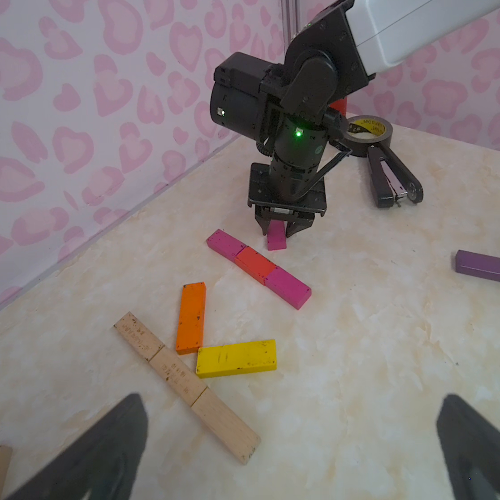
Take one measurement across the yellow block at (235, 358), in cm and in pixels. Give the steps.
Physical size ≈ 9.0 cm
Opposite edges: (196, 363), (276, 354)
Apparent size = √((276 - 196)² + (363 - 354)²) = 81 px
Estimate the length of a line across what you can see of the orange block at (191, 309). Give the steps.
Physical size ≈ 8.8 cm
Opposite edges: (188, 353), (193, 283)
Apparent size = √((193 - 188)² + (353 - 283)²) = 70 px
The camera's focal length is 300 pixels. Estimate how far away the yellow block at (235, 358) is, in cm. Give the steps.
Depth = focal length · physical size / apparent size = 300 · 9.0 / 81 = 33.3 cm
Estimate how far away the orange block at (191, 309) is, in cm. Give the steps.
Depth = focal length · physical size / apparent size = 300 · 8.8 / 70 = 37.7 cm
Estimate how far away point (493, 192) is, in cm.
50.7
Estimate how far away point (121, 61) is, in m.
0.476
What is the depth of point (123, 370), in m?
0.358
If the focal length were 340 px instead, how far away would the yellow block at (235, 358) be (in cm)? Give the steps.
Depth = focal length · physical size / apparent size = 340 · 9.0 / 81 = 37.8 cm
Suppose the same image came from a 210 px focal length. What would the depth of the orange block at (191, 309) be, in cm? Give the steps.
Depth = focal length · physical size / apparent size = 210 · 8.8 / 70 = 26.4 cm
